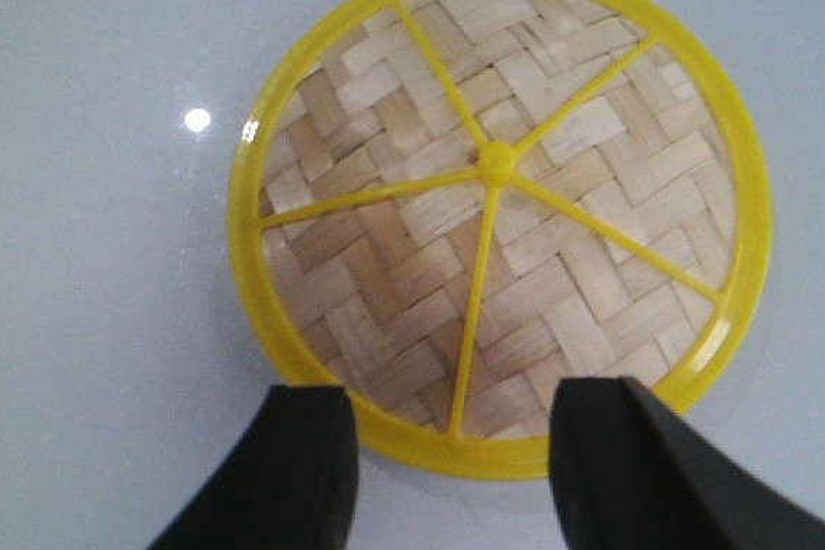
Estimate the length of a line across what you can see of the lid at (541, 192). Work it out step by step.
Physical span ~ 22.1 cm
Edge pixels: (254, 325), (743, 99)
Span in pixels = sqrt((743 - 254)**2 + (325 - 99)**2) = 539 px
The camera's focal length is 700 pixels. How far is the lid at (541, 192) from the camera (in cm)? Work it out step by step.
Depth = focal length * physical span / span in pixels = 700 * 22.1 / 539 = 28.7 cm
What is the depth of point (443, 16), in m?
0.30
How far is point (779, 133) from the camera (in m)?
0.31
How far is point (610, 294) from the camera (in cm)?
26.3
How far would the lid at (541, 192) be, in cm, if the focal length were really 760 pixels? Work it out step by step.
Depth = focal length * physical span / span in pixels = 760 * 22.1 / 539 = 31.2 cm
